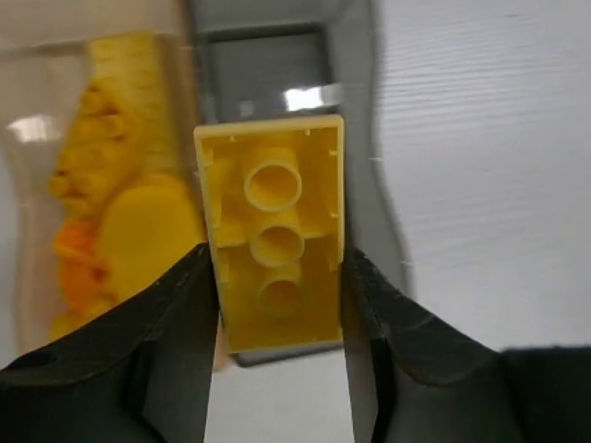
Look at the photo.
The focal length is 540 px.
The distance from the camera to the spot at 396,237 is 298 millimeters.
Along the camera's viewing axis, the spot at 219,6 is 237 millimeters out.
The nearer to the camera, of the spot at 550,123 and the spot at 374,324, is the spot at 374,324.
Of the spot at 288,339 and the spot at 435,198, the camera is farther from the spot at 435,198.
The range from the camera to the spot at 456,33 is 294 millimeters.
